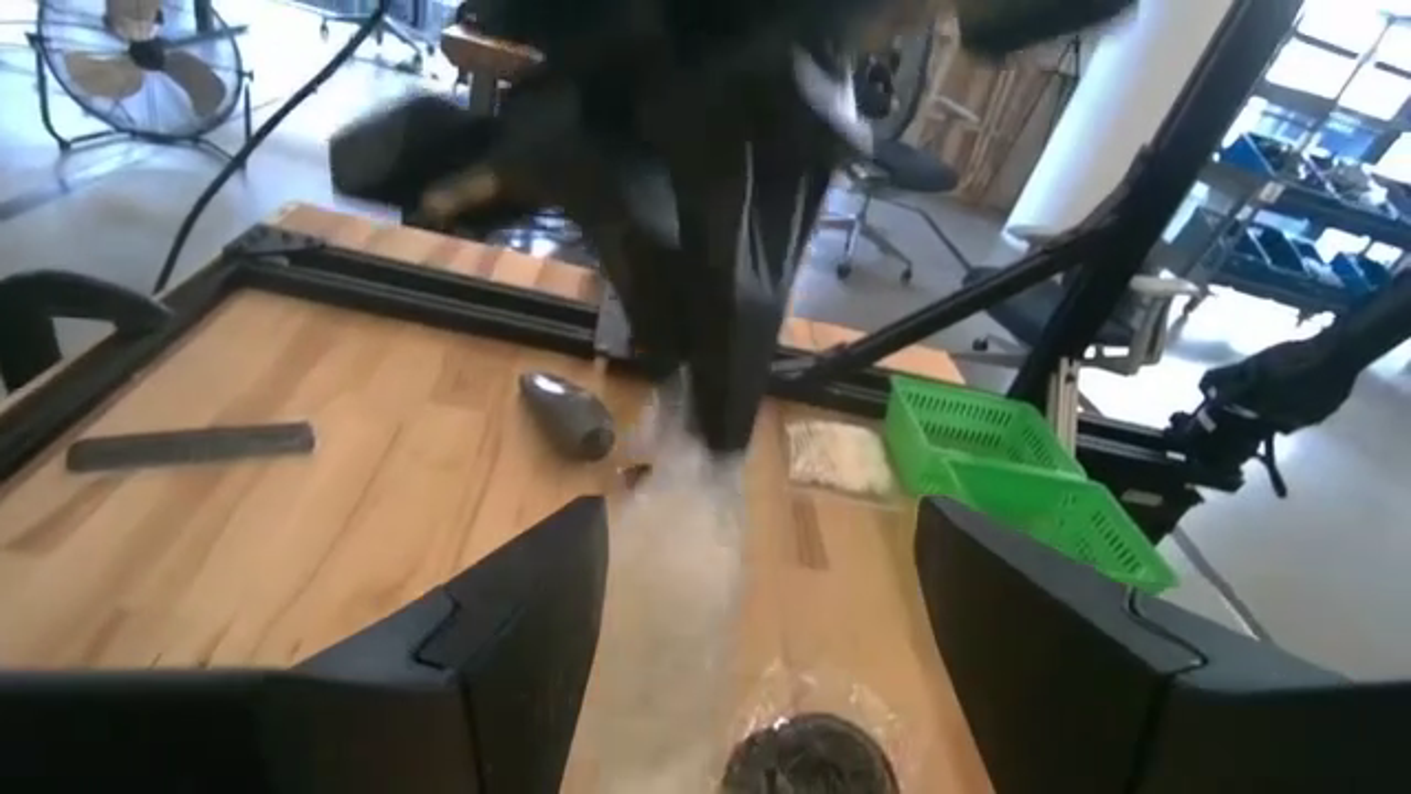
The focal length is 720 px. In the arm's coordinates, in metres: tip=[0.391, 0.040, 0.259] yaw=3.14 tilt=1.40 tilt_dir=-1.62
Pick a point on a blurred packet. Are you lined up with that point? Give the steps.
Blurred packet: pixel (706, 497)
Going straight down, the gripper lands: below the image
Gap right in the image ≈ -0.005 m
Gap up in the image ≈ 0.034 m
Image right, in the arm's axes = (cos(yaw), sin(yaw)) = (cos(3.14), sin(3.14)) = (-1.000, 0.002)
Image up, in the arm's axes = (-sin(yaw), cos(yaw)) = (-0.002, -1.000)
Move = gap right * image right + gap up * image up = -0.005 * (-1.000, 0.002) + 0.034 * (-0.002, -1.000) = (0.005, -0.034) m
Goal = tip + move = (0.391, 0.040) + (0.005, -0.034) = (0.396, 0.006) m
Distance to move = sqrt(0.005^2 + (-0.034)^2) = 0.034 m
Lined up (within 0.02 m)? 0.034 >= 0.02, so no
